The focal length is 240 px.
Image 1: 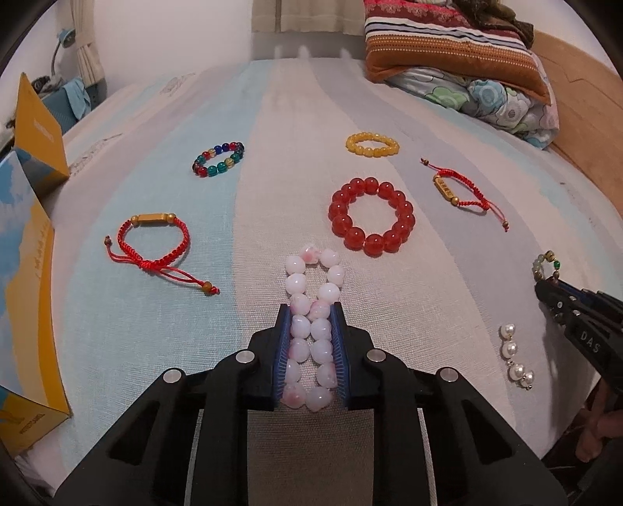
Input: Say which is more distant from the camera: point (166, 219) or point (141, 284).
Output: Point (166, 219) lies farther out.
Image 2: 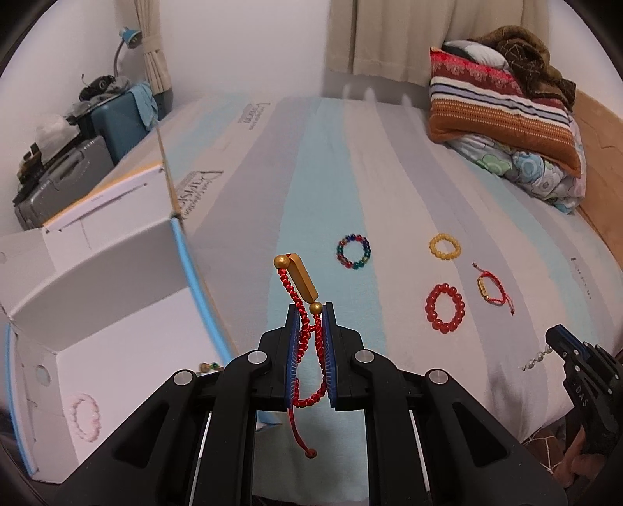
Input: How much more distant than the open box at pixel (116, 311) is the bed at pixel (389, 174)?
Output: About 30.7 cm.
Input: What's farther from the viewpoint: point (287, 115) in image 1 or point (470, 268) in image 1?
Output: Probably point (287, 115) in image 1.
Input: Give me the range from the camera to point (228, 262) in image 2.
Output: I'd say 34.7 cm.
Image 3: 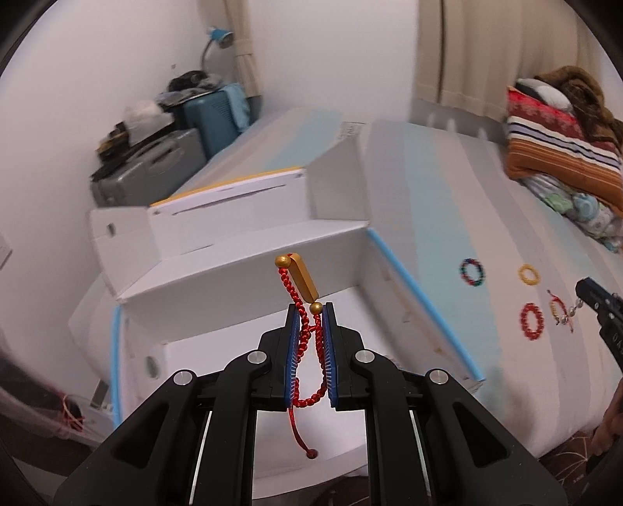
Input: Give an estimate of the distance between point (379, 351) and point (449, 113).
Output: Roughly 126.2 cm.
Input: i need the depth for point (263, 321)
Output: Somewhere near 34.0 cm.
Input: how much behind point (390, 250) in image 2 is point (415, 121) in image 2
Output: By about 48.5 cm.
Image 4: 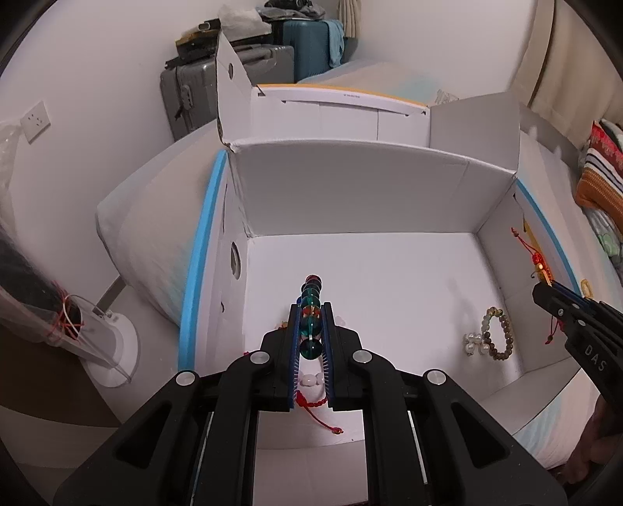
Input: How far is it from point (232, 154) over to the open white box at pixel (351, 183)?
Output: It's about 11.3 cm.
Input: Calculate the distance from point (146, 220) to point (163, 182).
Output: It comes to 7.5 cm.
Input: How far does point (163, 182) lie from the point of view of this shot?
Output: Its depth is about 32.2 cm.
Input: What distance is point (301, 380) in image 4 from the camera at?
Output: Maybe 18.9 cm.
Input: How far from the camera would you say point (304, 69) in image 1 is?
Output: Estimated at 67.5 cm.
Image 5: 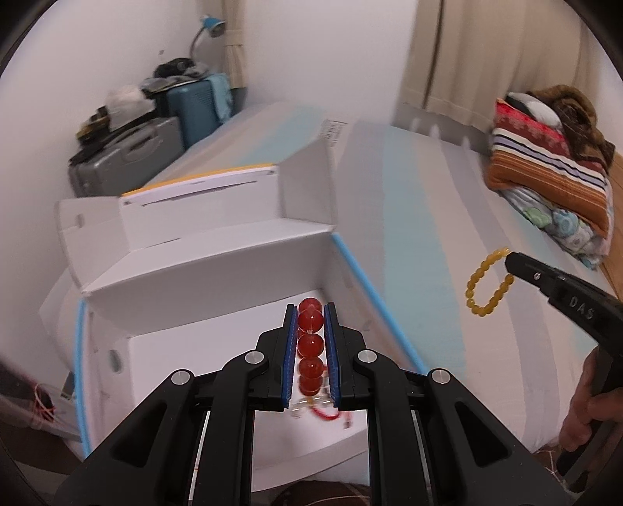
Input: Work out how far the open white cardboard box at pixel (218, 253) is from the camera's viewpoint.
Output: 25.2 cm, roughly.
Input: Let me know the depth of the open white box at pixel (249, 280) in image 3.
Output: Looks like 28.6 cm.
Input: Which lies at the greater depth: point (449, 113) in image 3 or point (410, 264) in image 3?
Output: The more distant is point (449, 113) in image 3.
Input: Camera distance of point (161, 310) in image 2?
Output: I'd estimate 28.4 cm.
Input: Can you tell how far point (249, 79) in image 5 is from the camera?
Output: Point (249, 79) in image 5 sits about 101.6 cm away.
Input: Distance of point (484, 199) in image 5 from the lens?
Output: Roughly 70.8 cm from the viewpoint.
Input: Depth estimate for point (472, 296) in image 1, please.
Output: It's 13.2 cm away.
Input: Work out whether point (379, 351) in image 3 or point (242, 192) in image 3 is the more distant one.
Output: I think point (242, 192) in image 3.
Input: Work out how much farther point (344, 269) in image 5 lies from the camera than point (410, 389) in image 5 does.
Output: Something like 22.4 cm.
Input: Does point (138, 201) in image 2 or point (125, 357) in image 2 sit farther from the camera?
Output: I'd go with point (138, 201) in image 2.
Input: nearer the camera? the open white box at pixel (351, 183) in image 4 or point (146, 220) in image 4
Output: That would be the open white box at pixel (351, 183) in image 4.
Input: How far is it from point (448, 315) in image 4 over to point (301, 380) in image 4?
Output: About 17.3 cm apart.
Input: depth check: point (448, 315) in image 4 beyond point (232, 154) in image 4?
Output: Yes.
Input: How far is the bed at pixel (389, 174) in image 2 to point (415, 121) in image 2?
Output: I get 55.6 cm.
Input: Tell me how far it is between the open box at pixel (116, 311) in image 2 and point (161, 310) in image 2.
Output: It's about 7.4 cm.
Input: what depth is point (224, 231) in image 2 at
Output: It's about 39.4 cm away.
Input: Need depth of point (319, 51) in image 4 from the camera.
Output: I'd estimate 74.2 cm.
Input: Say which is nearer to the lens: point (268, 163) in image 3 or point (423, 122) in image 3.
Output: Point (268, 163) in image 3 is nearer.
